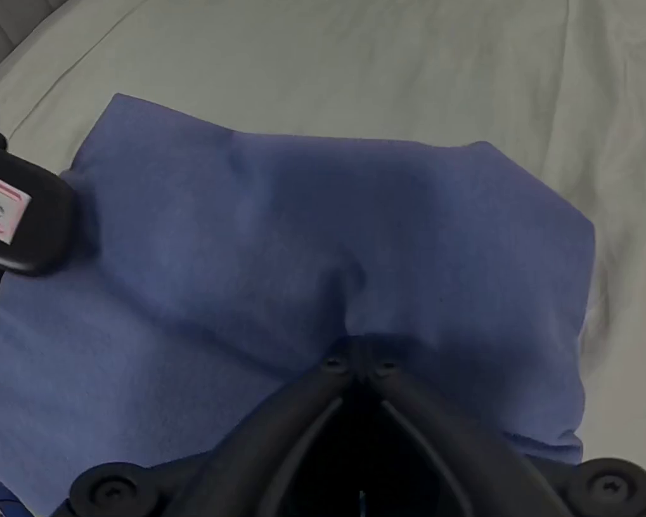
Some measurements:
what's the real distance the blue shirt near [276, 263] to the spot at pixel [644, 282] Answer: 152 mm
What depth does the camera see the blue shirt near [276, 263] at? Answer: 141 mm
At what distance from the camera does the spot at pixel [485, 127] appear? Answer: 158 mm
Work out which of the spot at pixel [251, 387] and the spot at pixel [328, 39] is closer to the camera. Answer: the spot at pixel [251, 387]
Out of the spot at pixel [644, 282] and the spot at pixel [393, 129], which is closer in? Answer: the spot at pixel [644, 282]
